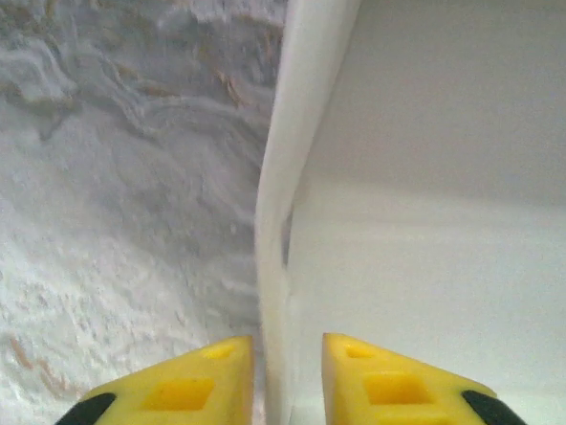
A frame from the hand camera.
The vector from pixel [400, 6] to the paper box at [428, 223] has a length of 8.4 centimeters.
The segment joining pixel [528, 201] and pixel [518, 379] has a length of 6.7 centimeters.
The segment joining pixel [240, 258] and pixel [531, 190] has a length of 11.4 centimeters.
From pixel [499, 58] to pixel [261, 117] it is 9.6 centimeters.
In this image, the depth of the paper box at [428, 223] is roughly 13.9 centimeters.
The depth of pixel [518, 379] is 13.9 centimeters.
The range from the camera to pixel [261, 117] is 13.9 centimeters.
